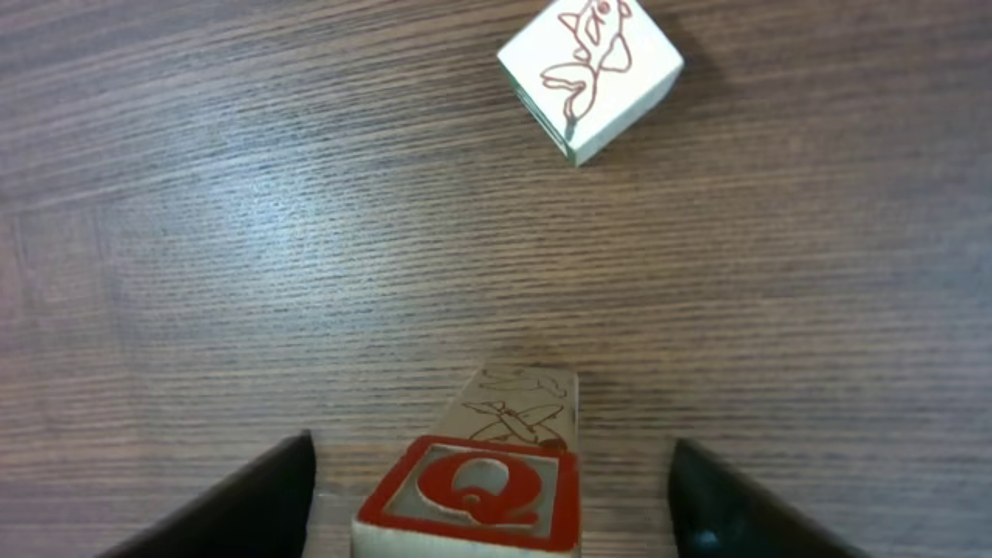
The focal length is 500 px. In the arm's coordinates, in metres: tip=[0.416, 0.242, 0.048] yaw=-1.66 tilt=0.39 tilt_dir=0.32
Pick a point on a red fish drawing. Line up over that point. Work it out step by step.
Red fish drawing: pixel (600, 55)
Going straight down, the gripper lands at: (500, 436)
Error right in the image ≈ 0.020 m
Error up in the image ≈ 0.083 m
Image right, in the arm's axes = (cos(yaw), sin(yaw)) = (cos(-1.66), sin(-1.66)) = (-0.089, -0.996)
Image up, in the arm's axes = (-sin(yaw), cos(yaw)) = (0.996, -0.089)
Move = error right × image right + error up × image up = 0.020 × (-0.089, -0.996) + 0.083 × (0.996, -0.089) = (0.081, -0.027) m
New position = tip + move = (0.416, 0.242) + (0.081, -0.027) = (0.497, 0.215) m
Length of the move = √(0.081² + (-0.027)²) = 0.085 m
Lined up already (within 0.02 m)? 0.085 ≥ 0.02, so no
